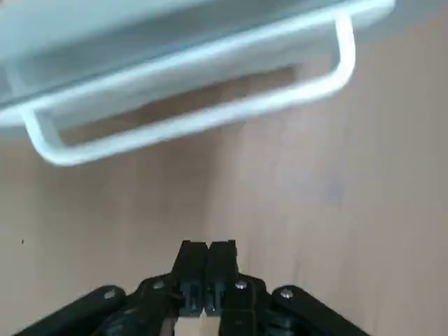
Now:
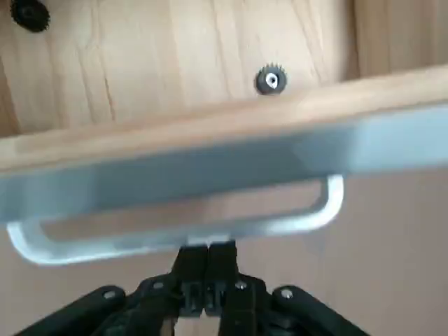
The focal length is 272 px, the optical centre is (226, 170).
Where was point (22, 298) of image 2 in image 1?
[49, 278]
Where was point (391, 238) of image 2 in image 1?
[410, 178]
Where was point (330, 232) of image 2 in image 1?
[346, 179]
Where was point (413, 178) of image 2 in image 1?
[426, 114]
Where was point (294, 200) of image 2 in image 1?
[306, 150]
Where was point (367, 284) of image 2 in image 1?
[390, 229]
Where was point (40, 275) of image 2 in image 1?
[64, 254]
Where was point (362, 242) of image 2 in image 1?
[381, 186]
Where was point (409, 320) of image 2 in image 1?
[437, 262]
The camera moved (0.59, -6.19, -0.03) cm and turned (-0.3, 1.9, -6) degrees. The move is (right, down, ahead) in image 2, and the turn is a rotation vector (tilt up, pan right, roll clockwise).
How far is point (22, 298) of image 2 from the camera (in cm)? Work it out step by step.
In image 1: (49, 278)
Lens distortion: small
Without the rotation = (49, 278) rotated by (0.3, -1.9, 6) degrees = (26, 259)
Shift in y = 259 - 298 = -39 px
Pixels from centre = 259 - 170 = 89 px
Depth = (focal length · move down - pixels from centre · move ahead) / shift = (272 · (-6.19) - 89 · (-0.03)) / (-39) = (-1683.68 - (-2.67)) / (-39) = -1681.01 / (-39) = 43.1 cm
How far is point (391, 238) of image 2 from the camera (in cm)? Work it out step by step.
In image 1: (410, 178)
Lens distortion: small
Without the rotation = (410, 178) rotated by (0.3, -1.9, 6) degrees = (395, 195)
Shift in y = 195 - 238 = -43 px
Pixels from centre = 195 - 170 = 25 px
Depth = (focal length · move down - pixels from centre · move ahead) / shift = (272 · (-6.19) - 25 · (-0.03)) / (-43) = (-1683.68 - (-0.75)) / (-43) = -1682.93 / (-43) = 39.1 cm
